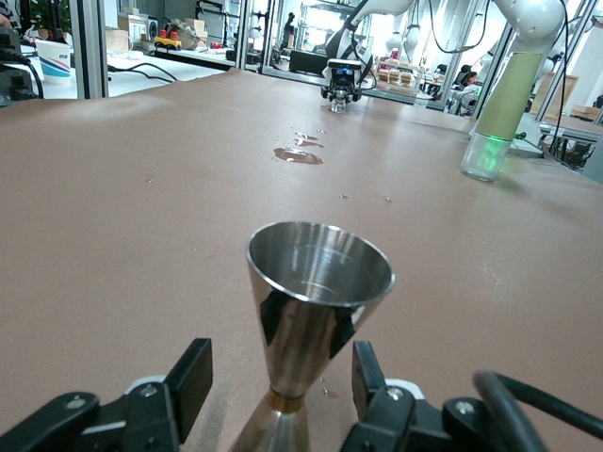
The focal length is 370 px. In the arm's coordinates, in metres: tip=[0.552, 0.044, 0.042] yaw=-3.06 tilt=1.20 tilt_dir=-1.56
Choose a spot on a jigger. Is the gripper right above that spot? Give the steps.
Jigger: pixel (318, 278)
Spot straight below the gripper: (281, 368)
Gap right in the picture ≈ 0.007 m
Gap up in the picture ≈ -0.006 m, ignoring height (the point only appears above the landing spot because of the viewpoint)
Picture right, in the arm's axes = (cos(yaw), sin(yaw)) = (cos(-3.06), sin(-3.06)) = (-0.997, -0.082)
Picture up, in the arm's axes = (-sin(yaw), cos(yaw)) = (0.082, -0.997)
Move = gap right · picture right + gap up · picture up = 0.007 · (-0.997, -0.082) + (-0.006) · (0.082, -0.997) = (-0.007, 0.005) m
Goal = tip + move = (0.552, 0.044) + (-0.007, 0.005) = (0.545, 0.049) m
Distance to move = √((-0.007)² + 0.005²) = 0.009 m
Lined up (within 0.02 m)? 0.009 < 0.02, so yes
